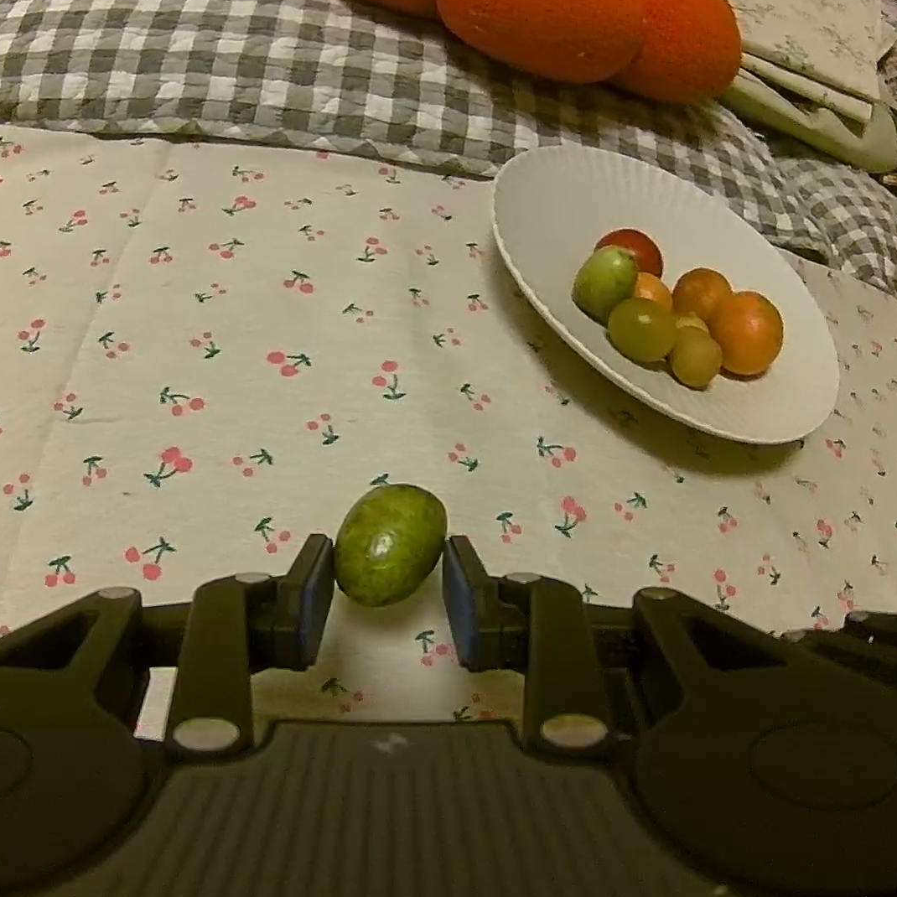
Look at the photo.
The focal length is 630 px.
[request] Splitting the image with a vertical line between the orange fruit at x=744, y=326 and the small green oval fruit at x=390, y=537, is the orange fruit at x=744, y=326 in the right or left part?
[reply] right
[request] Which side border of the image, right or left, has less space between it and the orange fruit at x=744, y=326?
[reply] right
